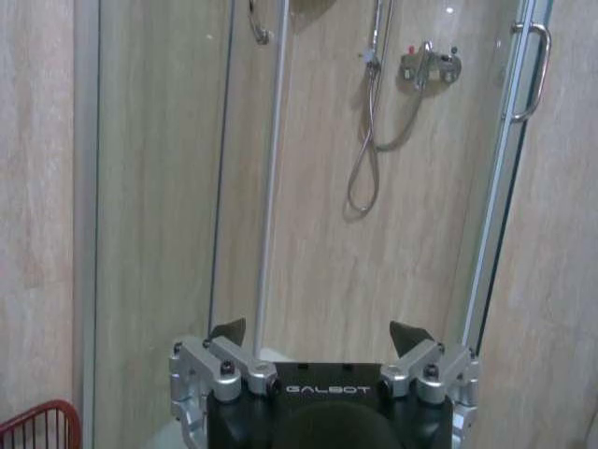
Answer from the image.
range to the point at (558,187) (centimeters):
95
range to the point at (21,336) (centimeters):
62
range to the point at (377,89) (centimeters):
116
range to the point at (451,210) (centimeters):
108
